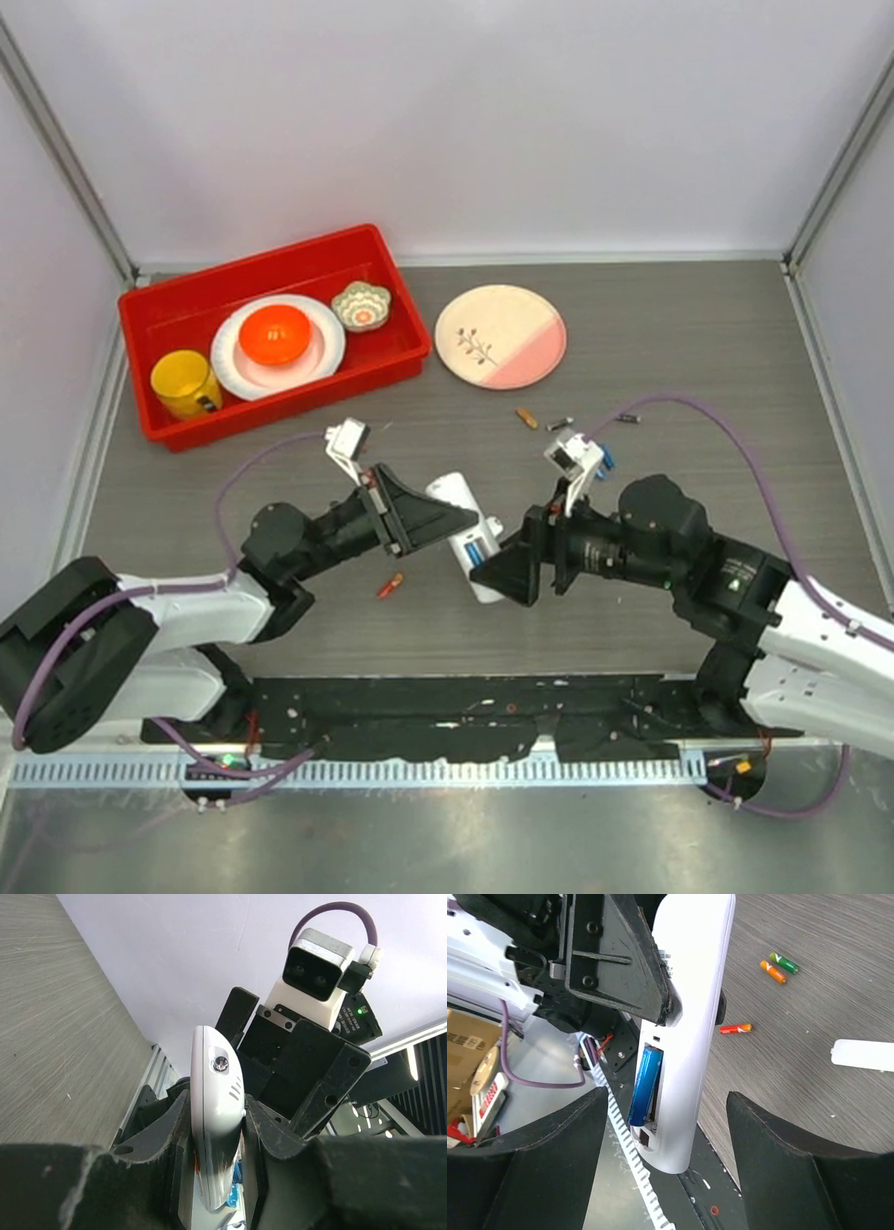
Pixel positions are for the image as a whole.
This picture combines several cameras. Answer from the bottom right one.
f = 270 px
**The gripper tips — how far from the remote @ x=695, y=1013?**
The gap is 5.1 cm.

